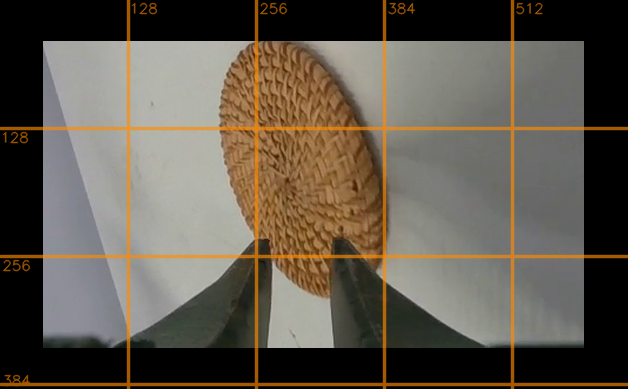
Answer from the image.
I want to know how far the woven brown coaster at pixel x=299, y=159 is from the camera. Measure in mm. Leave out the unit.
193
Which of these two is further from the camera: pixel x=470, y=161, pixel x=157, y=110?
pixel x=157, y=110
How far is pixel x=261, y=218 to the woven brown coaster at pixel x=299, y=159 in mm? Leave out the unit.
53
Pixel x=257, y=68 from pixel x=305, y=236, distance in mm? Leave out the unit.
69
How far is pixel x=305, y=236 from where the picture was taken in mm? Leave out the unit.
206
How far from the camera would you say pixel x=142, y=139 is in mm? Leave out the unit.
371
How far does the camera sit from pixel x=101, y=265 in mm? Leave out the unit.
707
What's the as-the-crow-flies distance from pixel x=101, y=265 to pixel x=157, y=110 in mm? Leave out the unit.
456
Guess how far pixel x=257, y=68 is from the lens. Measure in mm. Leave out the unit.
196
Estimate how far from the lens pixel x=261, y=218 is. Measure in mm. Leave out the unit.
236
